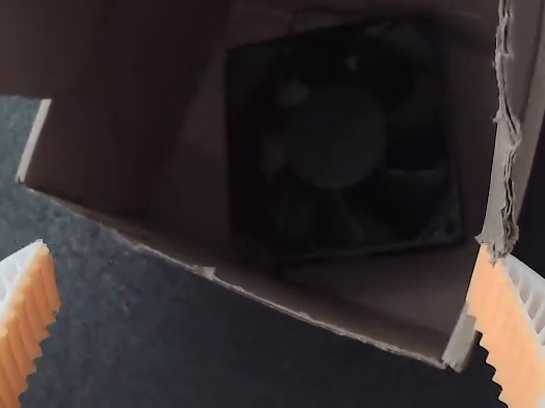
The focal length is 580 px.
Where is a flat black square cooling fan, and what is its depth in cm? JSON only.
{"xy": [344, 139], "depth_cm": 24.8}
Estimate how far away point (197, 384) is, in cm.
25.6
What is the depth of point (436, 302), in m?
0.225
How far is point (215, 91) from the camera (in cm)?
29.1
